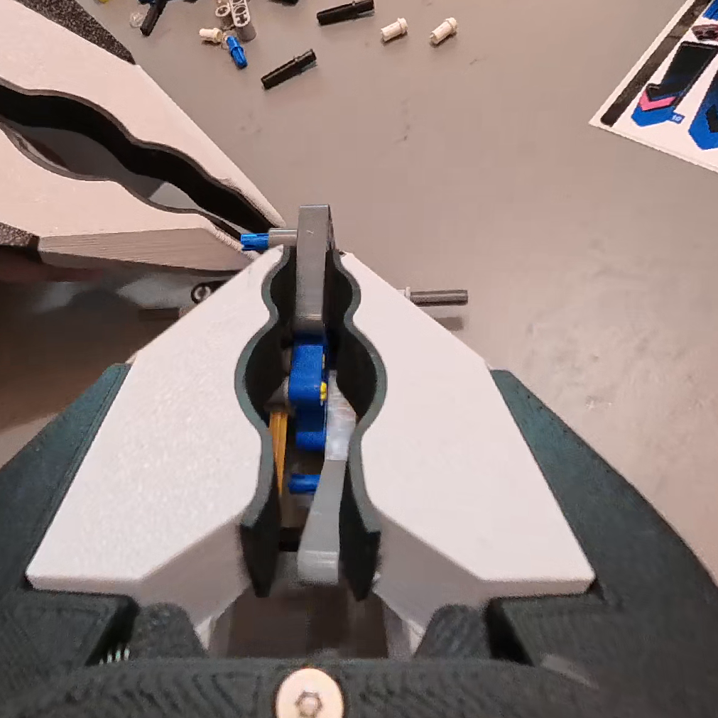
(1) Let me know how far beyond pixel (565, 139) pixel (305, 102) sits along the viewing direction. Measure in centimeters.
Solution: 2.9
(2) Let me know how far beyond pixel (447, 548) pixel (396, 83) sits along the viewing direction. Measure in centimeters.
Solution: 14.1
(3) Let me know how far beyond pixel (526, 162) pixel (191, 98) sits along the viewing direction. Measure in centimeters.
Solution: 4.3
